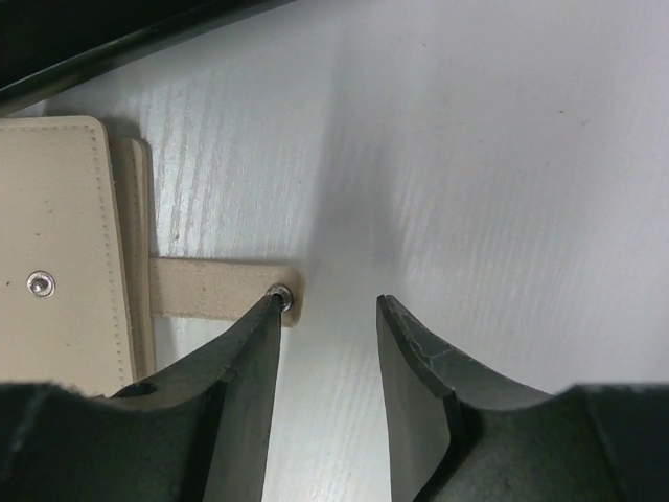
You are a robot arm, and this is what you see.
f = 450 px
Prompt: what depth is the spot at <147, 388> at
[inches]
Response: Somewhere near 2.9 inches.

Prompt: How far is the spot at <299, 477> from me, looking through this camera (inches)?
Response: The spot at <299, 477> sits about 7.2 inches away.

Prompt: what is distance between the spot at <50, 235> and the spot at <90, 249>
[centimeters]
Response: Close to 1.4 centimeters.

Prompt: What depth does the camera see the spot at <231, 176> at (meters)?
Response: About 0.154 meters.

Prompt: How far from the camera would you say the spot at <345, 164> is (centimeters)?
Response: Maybe 15.4 centimeters.

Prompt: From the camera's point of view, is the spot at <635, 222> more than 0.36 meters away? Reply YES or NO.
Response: NO

